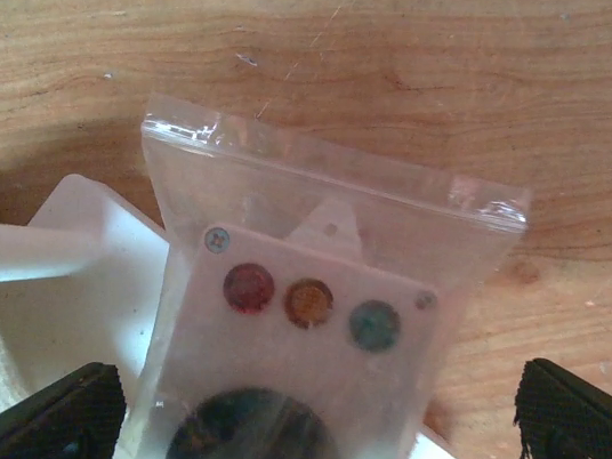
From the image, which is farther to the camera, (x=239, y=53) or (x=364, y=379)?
(x=239, y=53)

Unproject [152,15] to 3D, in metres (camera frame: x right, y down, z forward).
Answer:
(-0.056, -0.078, 0.163)

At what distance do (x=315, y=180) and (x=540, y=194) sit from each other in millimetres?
80

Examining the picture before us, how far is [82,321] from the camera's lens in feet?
0.463

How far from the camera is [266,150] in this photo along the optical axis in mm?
159

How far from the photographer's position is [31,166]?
0.161 m

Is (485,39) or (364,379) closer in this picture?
(364,379)

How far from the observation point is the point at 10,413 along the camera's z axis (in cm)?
7.0

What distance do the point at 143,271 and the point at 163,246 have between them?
10mm

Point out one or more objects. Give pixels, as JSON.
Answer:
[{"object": "clear bag", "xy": [320, 300]}]

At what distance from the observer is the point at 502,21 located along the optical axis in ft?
0.521

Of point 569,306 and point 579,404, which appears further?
point 569,306

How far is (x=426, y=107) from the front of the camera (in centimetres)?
15.8

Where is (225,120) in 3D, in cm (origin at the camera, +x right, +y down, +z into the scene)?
(-2.9, -3.9, 16.0)

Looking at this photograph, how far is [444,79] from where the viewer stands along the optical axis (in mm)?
158

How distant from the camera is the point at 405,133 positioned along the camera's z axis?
0.158m

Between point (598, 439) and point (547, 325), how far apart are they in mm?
94

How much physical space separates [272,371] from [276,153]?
0.277 feet
